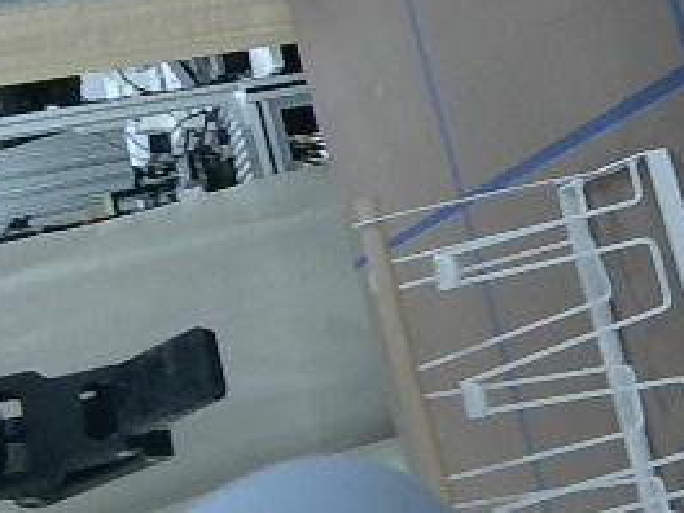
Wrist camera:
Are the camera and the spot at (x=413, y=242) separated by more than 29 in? yes
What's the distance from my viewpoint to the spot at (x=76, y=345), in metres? around 1.897 m
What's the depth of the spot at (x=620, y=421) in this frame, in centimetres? around 80.2 cm
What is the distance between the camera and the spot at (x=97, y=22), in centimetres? around 186.6 cm
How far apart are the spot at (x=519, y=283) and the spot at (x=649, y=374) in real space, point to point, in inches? around 7.6 in
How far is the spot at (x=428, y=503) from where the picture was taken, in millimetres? around 160 mm
